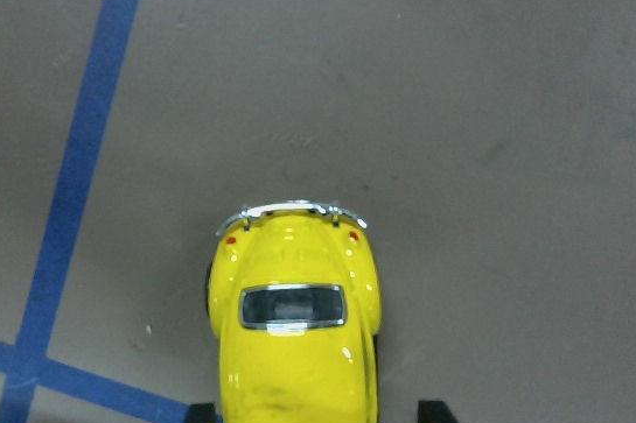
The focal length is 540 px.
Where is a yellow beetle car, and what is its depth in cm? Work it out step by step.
Position in the image: (294, 307)
Opposite edges: (219, 360), (375, 355)
Size in the image = √((375 − 219)² + (360 − 355)²) = 156 px
True size ≈ 4.0 cm
Distance = focal length × true size / size in the image = 540 × 4.0 / 156 = 13.8 cm
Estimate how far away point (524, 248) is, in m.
0.16
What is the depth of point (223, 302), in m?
0.14
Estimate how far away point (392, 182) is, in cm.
15.7
